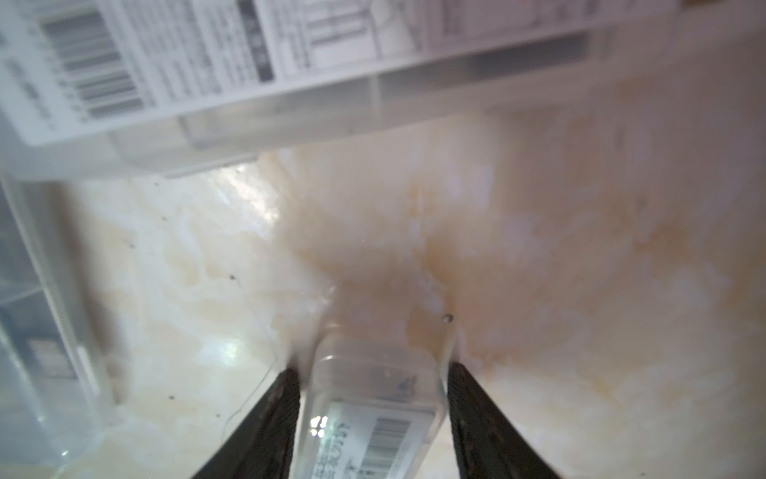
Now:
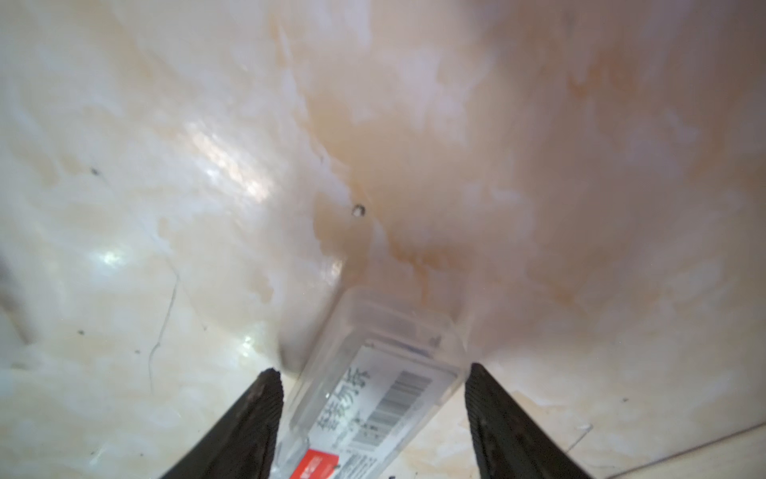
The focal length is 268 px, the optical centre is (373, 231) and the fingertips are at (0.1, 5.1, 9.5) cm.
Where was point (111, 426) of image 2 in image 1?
[171, 477]
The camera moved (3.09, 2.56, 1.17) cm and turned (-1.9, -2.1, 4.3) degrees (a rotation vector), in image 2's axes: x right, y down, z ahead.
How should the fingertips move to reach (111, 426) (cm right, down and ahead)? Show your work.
Match in image 1: (171, 477)
Lens distortion: small
Corrected for the turn = (171, 477) rotated by (1.9, 2.1, -4.3) degrees = (209, 469)
Disparity in x = 209 - 111 = 98 px
Pixels from centre = 209 - 373 = -164 px
Depth = (focal length × move right - pixels from centre × move ahead) / disparity = (268 × 3.09 - (-164) × 1.17) / 98 = (828.12 - (-191.88)) / 98 = 1020 / 98 = 10.4 cm
Right of the camera ≈ -10.2 cm
Down from the camera ≈ 7.1 cm
Offset = (right, down, depth) - fingertips = (-10.2, 7.1, 10.4) - (0.1, 5.1, 9.5) = (-10.3, 2.0, 0.9) cm
Is that point where the fingertips would close? no
